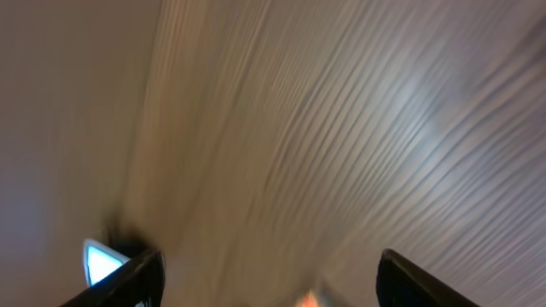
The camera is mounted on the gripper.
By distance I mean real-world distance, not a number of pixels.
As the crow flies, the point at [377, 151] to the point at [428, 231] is 0.086 meters.
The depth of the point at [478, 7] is 0.226 meters.
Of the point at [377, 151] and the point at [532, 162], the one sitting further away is the point at [377, 151].
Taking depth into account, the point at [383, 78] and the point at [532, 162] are 0.129 meters apart.
